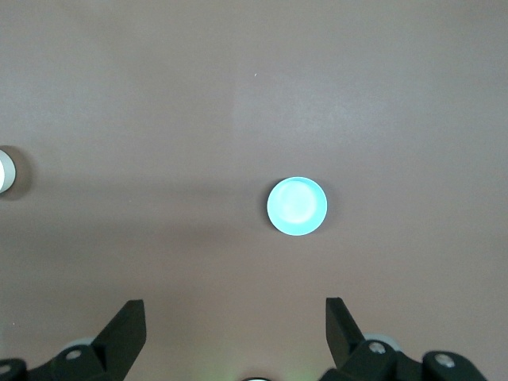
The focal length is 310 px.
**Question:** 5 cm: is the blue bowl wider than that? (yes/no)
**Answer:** yes

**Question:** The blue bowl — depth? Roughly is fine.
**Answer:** 65 cm

